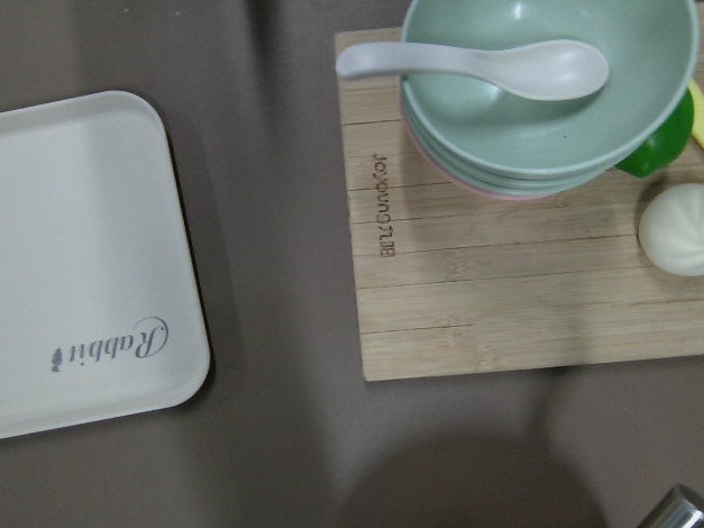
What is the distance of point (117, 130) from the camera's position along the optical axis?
14.64 inches

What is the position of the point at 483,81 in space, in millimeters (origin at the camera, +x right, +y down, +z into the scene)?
(68, -95, 269)

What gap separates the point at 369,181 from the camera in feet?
1.16

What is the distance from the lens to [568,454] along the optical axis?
0.37m

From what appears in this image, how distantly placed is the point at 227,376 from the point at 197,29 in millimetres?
249

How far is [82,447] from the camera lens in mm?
375

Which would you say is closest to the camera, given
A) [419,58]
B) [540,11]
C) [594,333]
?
[419,58]

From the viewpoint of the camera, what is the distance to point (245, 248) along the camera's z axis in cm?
37.2

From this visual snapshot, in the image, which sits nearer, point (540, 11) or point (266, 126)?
point (540, 11)

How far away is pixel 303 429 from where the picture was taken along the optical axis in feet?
1.22

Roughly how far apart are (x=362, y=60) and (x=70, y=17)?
25.3cm

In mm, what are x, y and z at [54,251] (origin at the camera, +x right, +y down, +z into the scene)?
(-214, -9, 373)

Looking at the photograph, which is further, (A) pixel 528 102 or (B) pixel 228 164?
(B) pixel 228 164

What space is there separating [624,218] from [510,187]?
0.14 metres

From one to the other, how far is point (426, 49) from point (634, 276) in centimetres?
21.7

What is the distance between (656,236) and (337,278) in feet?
0.69

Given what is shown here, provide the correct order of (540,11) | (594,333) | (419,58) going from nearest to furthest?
1. (419,58)
2. (540,11)
3. (594,333)

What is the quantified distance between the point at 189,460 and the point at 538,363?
25.6cm

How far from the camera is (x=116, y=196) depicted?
1.222ft

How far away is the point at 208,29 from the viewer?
37.0 cm

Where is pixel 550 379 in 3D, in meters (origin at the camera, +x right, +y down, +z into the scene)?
(0.141, 0.082, 0.370)

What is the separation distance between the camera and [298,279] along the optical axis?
371 mm
